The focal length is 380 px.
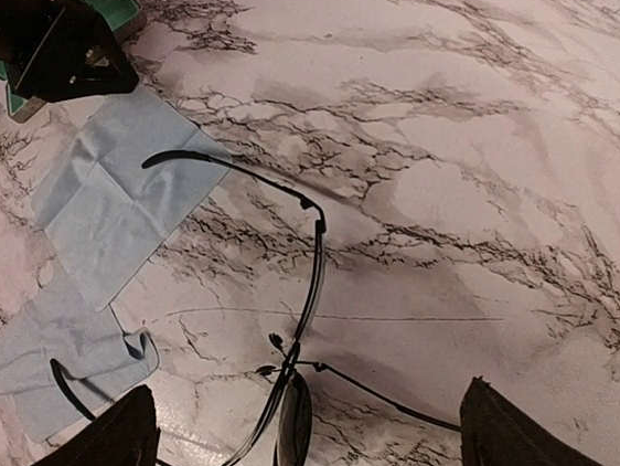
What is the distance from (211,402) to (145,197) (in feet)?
0.443

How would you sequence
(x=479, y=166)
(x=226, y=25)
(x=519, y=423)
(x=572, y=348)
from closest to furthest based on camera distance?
(x=519, y=423) → (x=572, y=348) → (x=479, y=166) → (x=226, y=25)

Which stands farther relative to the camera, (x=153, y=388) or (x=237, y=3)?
(x=237, y=3)

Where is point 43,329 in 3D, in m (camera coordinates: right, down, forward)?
(-0.183, 0.068, 0.213)

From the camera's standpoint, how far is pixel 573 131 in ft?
0.687

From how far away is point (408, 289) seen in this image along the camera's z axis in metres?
0.196

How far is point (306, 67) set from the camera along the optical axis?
0.248 m

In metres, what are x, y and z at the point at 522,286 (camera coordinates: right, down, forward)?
(0.117, 0.030, 0.187)

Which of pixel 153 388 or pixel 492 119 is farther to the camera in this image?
pixel 492 119

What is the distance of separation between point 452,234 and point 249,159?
0.129 metres

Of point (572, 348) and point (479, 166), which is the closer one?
point (572, 348)

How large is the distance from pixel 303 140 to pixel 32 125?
0.259 m

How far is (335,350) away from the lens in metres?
0.191

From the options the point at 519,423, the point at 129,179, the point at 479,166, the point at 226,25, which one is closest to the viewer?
the point at 519,423

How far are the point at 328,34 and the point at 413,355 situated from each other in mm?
225

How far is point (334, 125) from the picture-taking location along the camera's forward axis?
23.1 cm

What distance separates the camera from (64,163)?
9.98 inches

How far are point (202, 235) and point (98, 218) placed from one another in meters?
0.083

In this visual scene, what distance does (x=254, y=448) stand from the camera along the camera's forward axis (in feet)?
0.588

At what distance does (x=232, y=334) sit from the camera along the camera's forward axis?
200 millimetres

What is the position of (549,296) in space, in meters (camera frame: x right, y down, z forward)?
(0.134, 0.036, 0.183)

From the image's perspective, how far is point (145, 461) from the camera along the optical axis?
8.3 cm

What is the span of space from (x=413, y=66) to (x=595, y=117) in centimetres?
14.0
